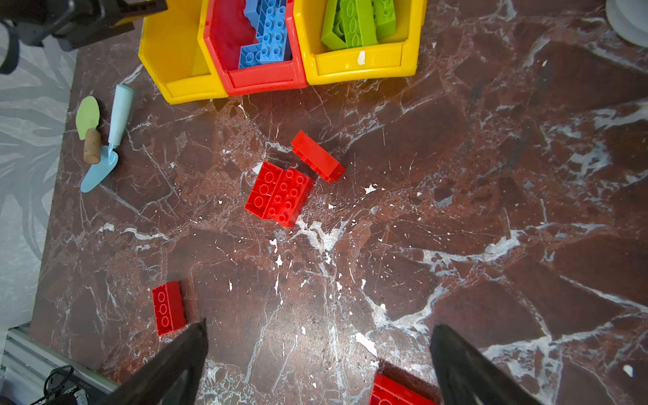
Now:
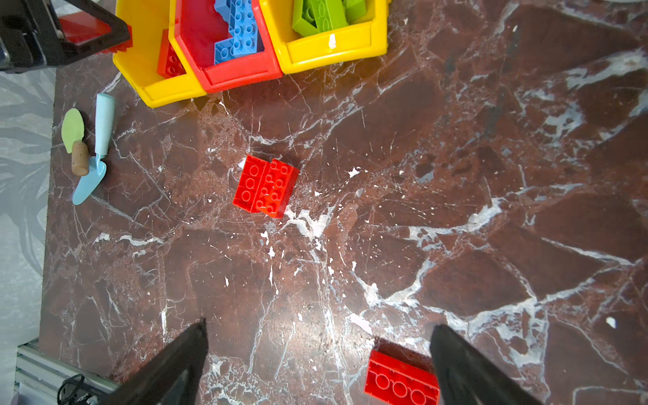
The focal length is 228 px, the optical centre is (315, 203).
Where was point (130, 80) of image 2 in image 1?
[153, 75]
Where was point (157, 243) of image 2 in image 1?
[162, 239]
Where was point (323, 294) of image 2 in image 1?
[329, 309]
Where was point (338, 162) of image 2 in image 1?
[355, 177]
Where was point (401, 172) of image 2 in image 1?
[419, 194]
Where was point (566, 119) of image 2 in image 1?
[592, 159]
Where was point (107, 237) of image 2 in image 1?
[112, 228]
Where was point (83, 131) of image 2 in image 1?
[98, 119]
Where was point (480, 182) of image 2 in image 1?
[499, 213]
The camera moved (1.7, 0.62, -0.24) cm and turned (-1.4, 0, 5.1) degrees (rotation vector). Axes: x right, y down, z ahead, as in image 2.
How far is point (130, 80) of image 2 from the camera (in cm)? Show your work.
Match in image 1: (153, 75)
Lens distortion: small, but non-square pixels can throw off triangulation
Depth ≈ 33.2 cm
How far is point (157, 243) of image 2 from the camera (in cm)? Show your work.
Match in image 1: (162, 239)
Lens distortion: small
With the camera's turn undone = (162, 239) rotated by (1.4, 0, -5.1) degrees = (166, 247)
Shift in x = 166 - 157 = 9 px, too small to triangulate
Depth ≈ 37.8 cm
